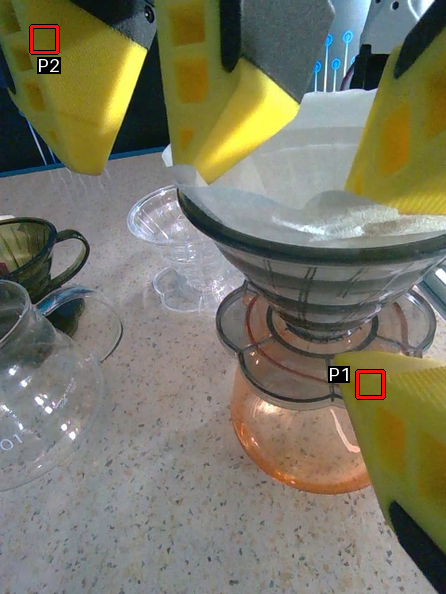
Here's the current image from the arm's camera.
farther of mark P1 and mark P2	mark P2
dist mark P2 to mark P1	14.6 cm
